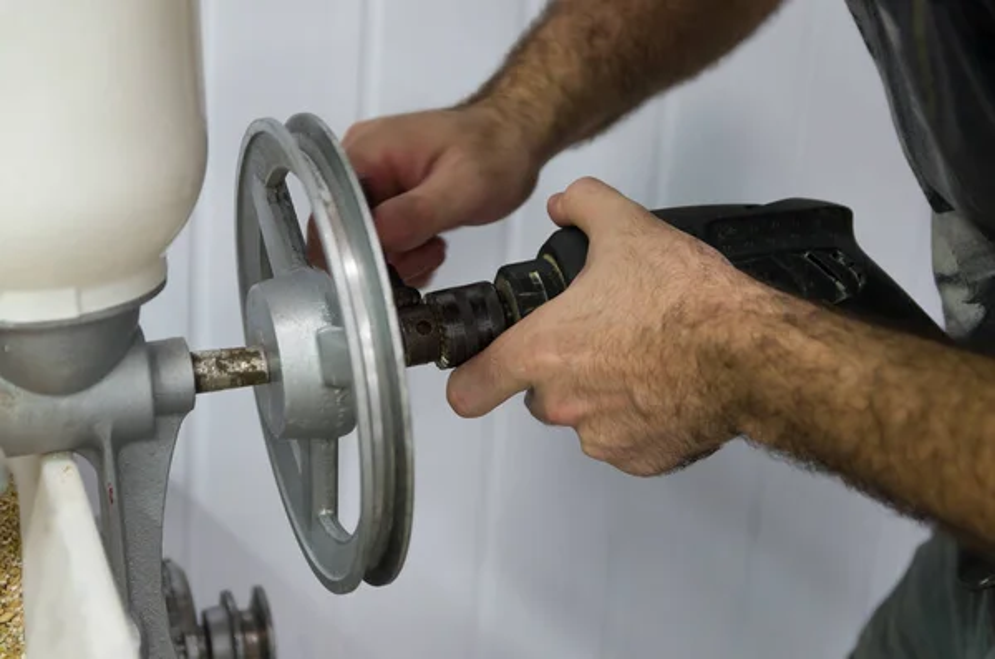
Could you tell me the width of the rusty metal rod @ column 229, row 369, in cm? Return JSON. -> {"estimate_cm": 1.7}
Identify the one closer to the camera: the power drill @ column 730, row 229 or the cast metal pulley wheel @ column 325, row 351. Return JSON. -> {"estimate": "cast metal pulley wheel"}
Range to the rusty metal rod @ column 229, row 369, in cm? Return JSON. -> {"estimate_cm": 81.0}
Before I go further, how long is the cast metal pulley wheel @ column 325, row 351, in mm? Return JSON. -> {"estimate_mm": 204}
